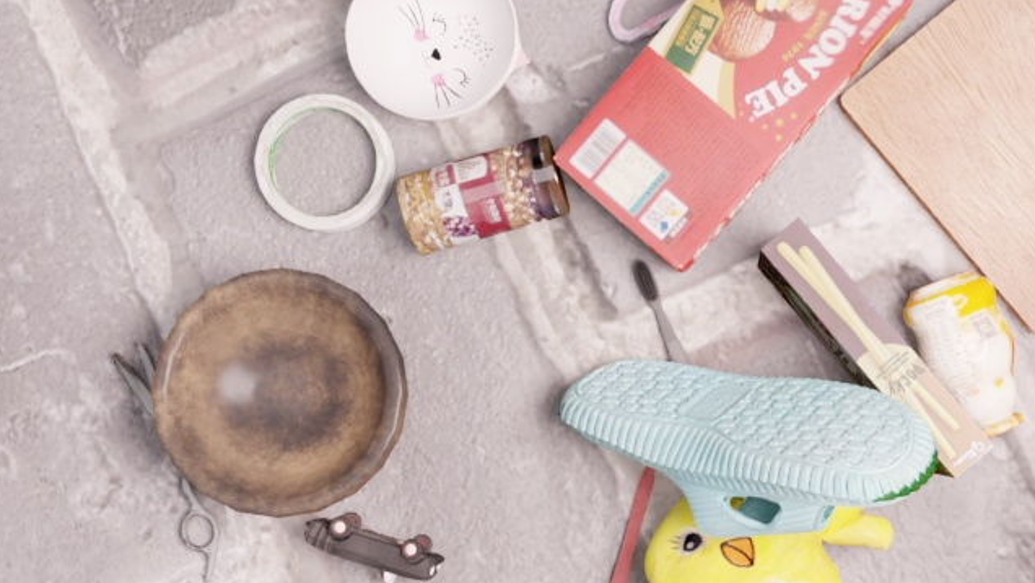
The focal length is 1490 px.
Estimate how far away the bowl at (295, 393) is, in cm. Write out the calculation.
Opposite edges: (151, 392), (408, 392)
Actual size ≈ 17.1 cm
Size in the image = 408 - 151 = 257 px
Depth = focal length · actual size / size in the image = 1490 · 17.1 / 257 = 99.1 cm
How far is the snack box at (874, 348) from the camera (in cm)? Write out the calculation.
Opposite edges: (774, 239), (974, 465)
Actual size ≈ 19.6 cm
Size in the image = √((974 - 774)² + (465 - 239)²) = 302 px
Depth = focal length · actual size / size in the image = 1490 · 19.6 / 302 = 96.7 cm
